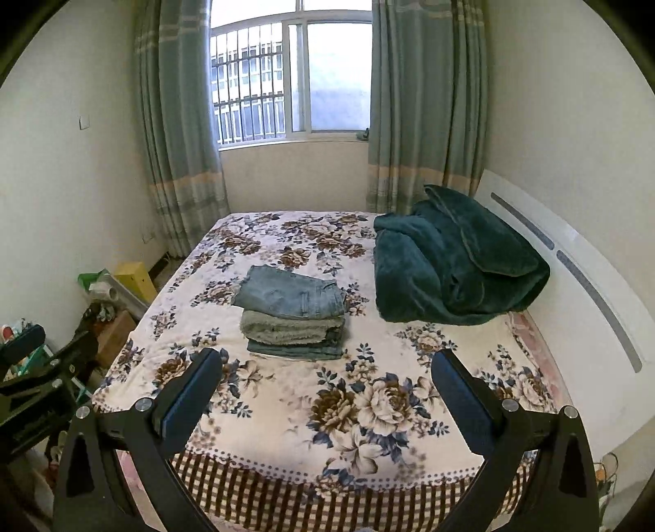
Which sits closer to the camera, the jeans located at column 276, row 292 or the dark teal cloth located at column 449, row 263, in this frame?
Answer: The jeans, by the look of it.
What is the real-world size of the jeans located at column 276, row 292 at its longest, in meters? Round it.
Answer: 0.31 meters, roughly.
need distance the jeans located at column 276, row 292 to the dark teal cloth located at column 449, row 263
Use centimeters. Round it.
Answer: Looks like 68 centimeters.
